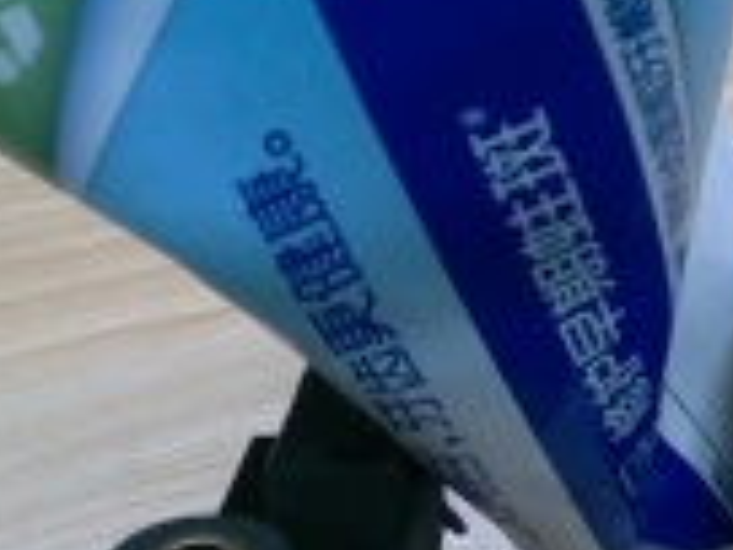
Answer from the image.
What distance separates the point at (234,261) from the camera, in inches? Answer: about 2.5 inches
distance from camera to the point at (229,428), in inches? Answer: about 9.6 inches
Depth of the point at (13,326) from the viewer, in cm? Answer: about 26.3 centimeters
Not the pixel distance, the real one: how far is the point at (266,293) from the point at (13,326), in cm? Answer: about 21.0 centimeters
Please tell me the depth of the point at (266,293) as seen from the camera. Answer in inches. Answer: about 2.6 inches
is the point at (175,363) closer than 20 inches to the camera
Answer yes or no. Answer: yes
